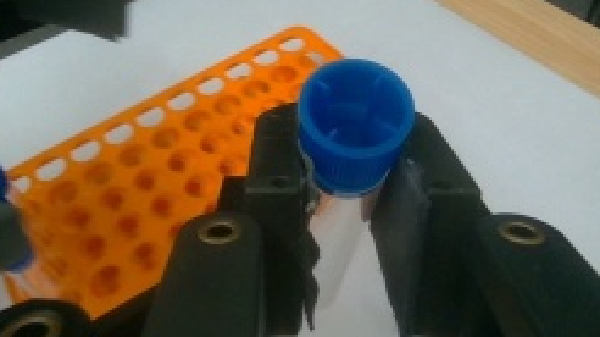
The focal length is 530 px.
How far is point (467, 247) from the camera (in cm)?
7.5
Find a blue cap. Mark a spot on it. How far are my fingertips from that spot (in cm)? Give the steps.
Where the fingertips would meet: at (328, 152), depth ≈ 11.2 cm
Blue cap: at (354, 101), depth ≈ 9.4 cm
Forward = object depth - fingertip depth = 9.4 - 11.2 = -1.8 cm
Right of the fingertips ≈ 0.3 cm
Down from the fingertips ≈ -1.0 cm
Distance = √(forward² + right² + down²) = √((-1.8)² + 0.3² + (-1.0)²) = 2.1 cm
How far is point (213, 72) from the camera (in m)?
0.366
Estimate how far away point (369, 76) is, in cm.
9.2
